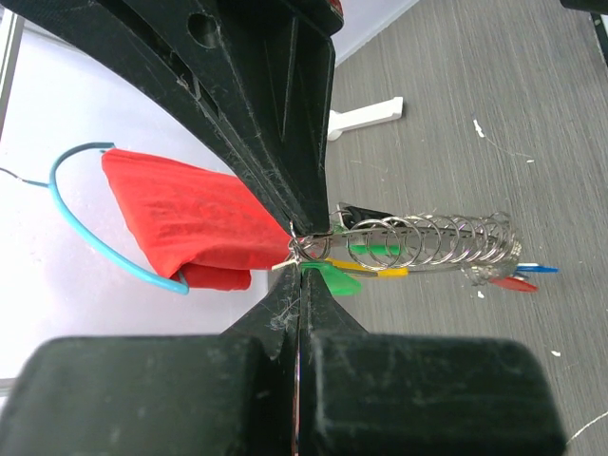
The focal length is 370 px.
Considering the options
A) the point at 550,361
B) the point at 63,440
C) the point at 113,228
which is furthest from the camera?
the point at 113,228

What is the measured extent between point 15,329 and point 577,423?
2.604 feet

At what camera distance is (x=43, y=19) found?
10.1 cm

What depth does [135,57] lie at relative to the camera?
0.111 metres

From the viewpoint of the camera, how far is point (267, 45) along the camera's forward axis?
0.132 m

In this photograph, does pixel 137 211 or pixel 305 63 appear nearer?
pixel 305 63

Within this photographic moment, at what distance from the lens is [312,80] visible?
0.490ft

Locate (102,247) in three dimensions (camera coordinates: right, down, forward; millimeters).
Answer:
(-220, 19, 401)

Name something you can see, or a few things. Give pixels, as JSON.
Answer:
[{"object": "rings", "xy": [428, 242]}]

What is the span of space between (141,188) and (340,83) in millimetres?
472

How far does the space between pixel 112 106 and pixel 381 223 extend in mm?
810

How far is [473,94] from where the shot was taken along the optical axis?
0.542 metres

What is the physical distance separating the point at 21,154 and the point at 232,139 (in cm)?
72.7

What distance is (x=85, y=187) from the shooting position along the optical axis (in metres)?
0.717

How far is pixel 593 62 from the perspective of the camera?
43.1 cm

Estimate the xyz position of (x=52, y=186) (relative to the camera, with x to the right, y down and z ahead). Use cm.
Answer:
(-31.5, -5.4, 46.1)

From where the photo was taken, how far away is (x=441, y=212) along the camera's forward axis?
55.9 cm

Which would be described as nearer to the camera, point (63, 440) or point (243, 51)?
point (63, 440)
